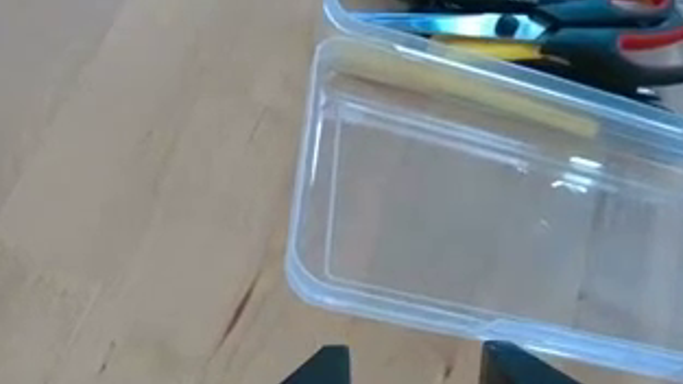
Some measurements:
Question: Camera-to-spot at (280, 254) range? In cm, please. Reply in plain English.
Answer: Looking through the camera, the spot at (280, 254) is about 28.8 cm away.

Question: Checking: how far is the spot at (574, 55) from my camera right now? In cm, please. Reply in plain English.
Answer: The distance from the camera to the spot at (574, 55) is 33.9 cm.

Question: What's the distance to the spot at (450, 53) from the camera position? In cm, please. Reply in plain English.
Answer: Along the camera's viewing axis, the spot at (450, 53) is 32.4 cm out.

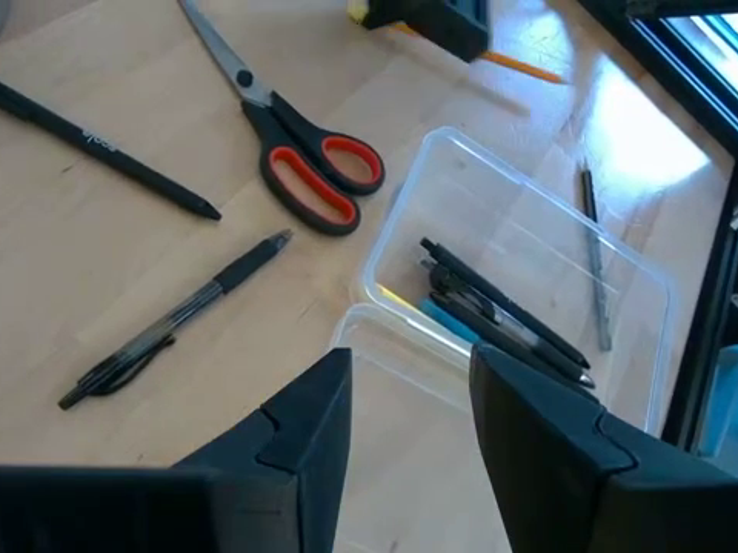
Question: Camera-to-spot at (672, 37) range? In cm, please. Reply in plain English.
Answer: Looking through the camera, the spot at (672, 37) is about 56.0 cm away.

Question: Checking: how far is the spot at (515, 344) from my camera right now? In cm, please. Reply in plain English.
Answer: The distance from the camera to the spot at (515, 344) is 33.0 cm.

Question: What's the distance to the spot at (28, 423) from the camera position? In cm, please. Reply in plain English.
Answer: Along the camera's viewing axis, the spot at (28, 423) is 20.6 cm out.

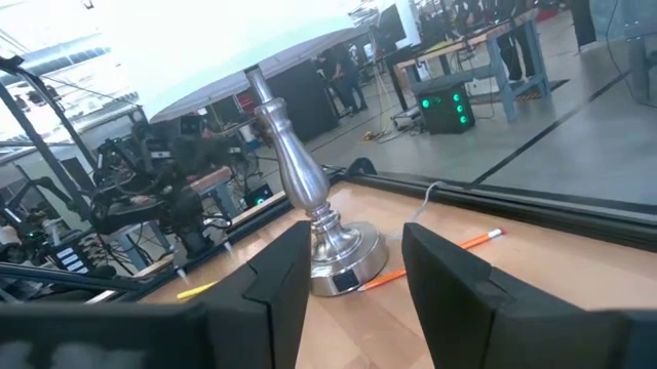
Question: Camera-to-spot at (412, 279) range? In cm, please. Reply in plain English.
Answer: Looking through the camera, the spot at (412, 279) is about 9.3 cm away.

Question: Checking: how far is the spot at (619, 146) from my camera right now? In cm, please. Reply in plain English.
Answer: The distance from the camera to the spot at (619, 146) is 206.7 cm.

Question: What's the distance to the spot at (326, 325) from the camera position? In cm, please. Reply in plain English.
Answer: Along the camera's viewing axis, the spot at (326, 325) is 37.1 cm out.

